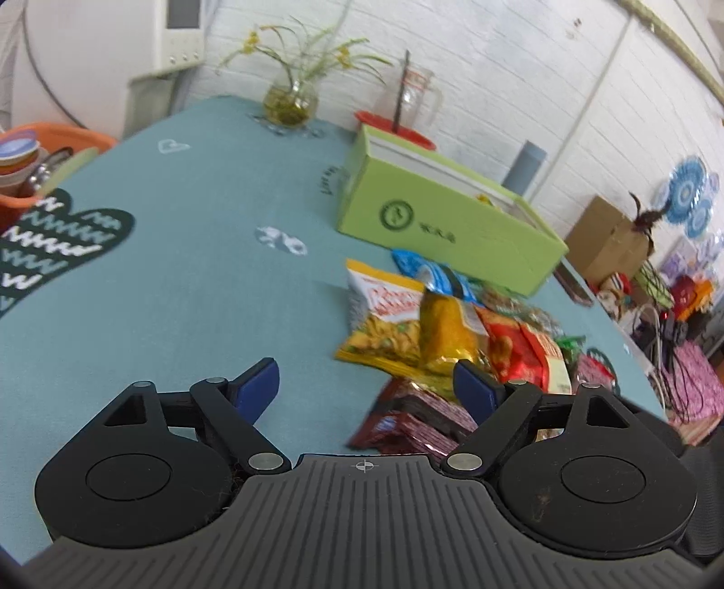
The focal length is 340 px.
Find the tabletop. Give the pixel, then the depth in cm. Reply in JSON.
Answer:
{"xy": [189, 254], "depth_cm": 24.4}

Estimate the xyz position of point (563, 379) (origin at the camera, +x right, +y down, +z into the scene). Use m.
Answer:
(0.157, 0.077, 0.234)

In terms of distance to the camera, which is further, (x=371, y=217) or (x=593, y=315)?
(x=593, y=315)

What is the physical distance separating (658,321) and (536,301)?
620 millimetres

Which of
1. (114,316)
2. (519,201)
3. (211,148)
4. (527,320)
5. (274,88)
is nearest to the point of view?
(114,316)

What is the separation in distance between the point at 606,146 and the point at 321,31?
863 millimetres

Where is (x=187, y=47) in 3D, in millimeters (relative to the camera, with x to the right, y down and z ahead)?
(-372, -482, 487)

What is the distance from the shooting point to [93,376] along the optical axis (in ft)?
0.455

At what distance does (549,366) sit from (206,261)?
0.928 ft

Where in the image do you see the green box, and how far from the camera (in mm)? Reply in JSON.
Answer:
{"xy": [452, 226], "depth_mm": 360}

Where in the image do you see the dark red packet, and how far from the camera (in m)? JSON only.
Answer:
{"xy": [416, 422], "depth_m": 0.182}

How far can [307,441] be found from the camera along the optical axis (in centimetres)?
17.5

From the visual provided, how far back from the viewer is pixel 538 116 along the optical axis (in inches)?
29.16

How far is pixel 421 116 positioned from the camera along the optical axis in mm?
681

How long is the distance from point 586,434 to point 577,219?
3.653 ft

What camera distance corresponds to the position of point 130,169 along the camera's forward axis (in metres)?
0.292

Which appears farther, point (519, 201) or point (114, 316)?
point (519, 201)

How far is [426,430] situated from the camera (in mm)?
179

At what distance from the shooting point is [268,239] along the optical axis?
11.90 inches

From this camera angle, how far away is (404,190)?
1.084ft
